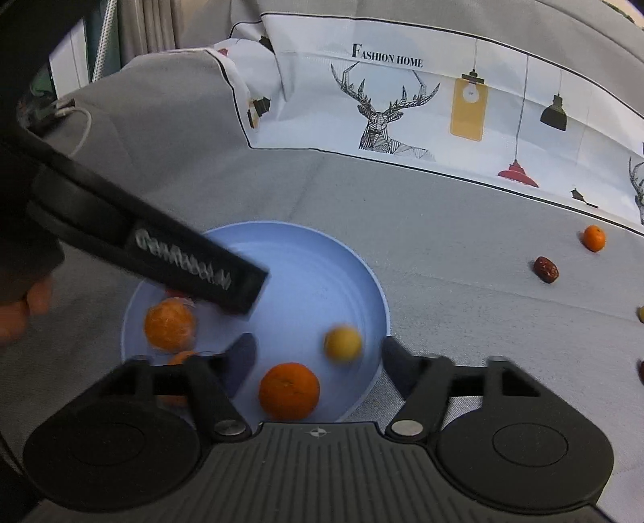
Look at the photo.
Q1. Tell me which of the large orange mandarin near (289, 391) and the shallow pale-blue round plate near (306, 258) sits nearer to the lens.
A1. The large orange mandarin

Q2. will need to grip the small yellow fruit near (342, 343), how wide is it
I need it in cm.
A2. 2.6 centimeters

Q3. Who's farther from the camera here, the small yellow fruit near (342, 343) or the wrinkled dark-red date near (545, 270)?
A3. The wrinkled dark-red date

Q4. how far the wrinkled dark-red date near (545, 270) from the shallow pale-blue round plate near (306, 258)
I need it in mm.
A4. 261 millimeters

